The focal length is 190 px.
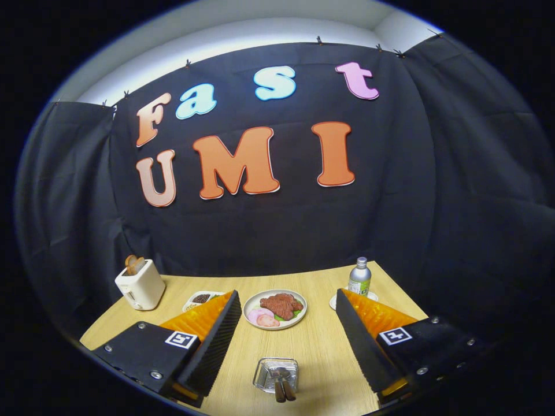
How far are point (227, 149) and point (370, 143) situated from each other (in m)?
0.603

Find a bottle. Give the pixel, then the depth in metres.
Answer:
(359, 276), 0.407 metres

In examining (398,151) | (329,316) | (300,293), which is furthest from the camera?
(398,151)

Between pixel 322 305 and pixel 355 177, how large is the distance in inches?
22.51

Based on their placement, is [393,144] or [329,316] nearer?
[329,316]

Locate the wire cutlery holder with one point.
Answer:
(275, 372)

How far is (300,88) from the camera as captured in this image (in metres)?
0.660

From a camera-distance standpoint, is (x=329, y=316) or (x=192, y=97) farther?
(x=192, y=97)

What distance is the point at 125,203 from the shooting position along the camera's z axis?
0.849m

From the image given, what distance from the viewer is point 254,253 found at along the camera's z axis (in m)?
0.836

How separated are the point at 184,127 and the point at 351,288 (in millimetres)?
979

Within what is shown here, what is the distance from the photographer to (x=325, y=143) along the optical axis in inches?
27.87

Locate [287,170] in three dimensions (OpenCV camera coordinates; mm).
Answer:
(37, -175, 748)

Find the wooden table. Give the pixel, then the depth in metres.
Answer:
(317,347), 0.328 metres

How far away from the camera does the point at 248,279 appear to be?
726 millimetres

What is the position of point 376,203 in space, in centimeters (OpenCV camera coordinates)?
(42.8, -2.5, 74.8)

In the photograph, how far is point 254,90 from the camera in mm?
676

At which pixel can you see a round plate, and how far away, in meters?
(254, 320), 0.452 meters

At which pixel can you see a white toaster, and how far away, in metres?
[139,285], 0.479 metres

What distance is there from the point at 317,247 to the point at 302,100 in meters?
0.737

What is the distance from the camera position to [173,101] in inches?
28.00

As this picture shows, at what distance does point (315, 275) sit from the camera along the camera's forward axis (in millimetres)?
685
